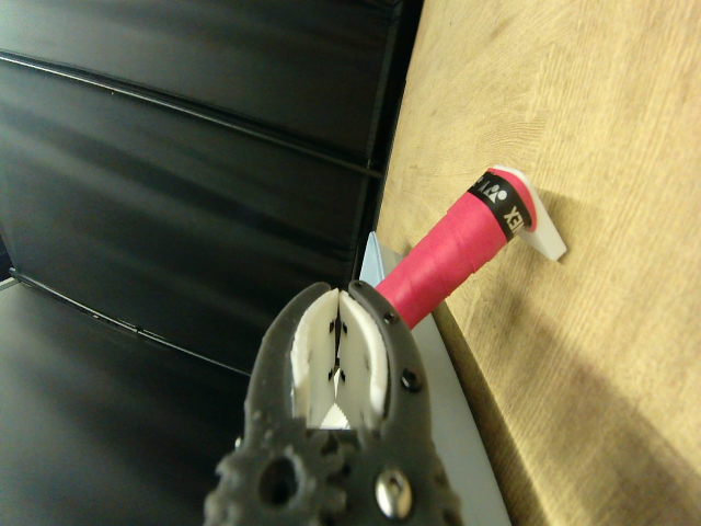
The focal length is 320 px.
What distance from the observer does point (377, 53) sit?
1.913ft

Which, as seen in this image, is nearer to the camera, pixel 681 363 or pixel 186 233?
pixel 681 363

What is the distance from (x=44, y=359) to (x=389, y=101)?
1.04 m

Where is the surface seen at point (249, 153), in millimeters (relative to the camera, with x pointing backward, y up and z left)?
(-698, 175, 178)

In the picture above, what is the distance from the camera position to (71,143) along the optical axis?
0.78 meters

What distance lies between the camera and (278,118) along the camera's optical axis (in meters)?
0.66

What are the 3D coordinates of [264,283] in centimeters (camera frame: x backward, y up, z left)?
(-80.0, -11.8, 16.7)

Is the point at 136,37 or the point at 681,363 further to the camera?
the point at 136,37

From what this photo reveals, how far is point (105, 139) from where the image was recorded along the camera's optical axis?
75.5 centimetres

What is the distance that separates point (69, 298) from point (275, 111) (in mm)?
861

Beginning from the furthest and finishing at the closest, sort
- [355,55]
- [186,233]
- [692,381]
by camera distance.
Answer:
[186,233] → [355,55] → [692,381]

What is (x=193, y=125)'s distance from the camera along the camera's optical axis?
2.287 feet

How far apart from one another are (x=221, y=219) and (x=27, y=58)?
0.59m

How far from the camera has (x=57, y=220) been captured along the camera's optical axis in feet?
2.86

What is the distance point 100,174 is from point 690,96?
38.42 inches

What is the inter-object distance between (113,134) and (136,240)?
0.26 metres

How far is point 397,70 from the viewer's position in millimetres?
587

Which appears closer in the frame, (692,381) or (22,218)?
(692,381)

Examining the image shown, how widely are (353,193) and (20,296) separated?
1.06 metres

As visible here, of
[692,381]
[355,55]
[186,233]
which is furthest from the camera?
[186,233]

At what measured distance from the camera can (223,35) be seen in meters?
0.62

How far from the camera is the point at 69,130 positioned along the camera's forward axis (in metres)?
0.77

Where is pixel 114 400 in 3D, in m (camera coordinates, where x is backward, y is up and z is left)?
(-0.771, -0.396, 0.521)
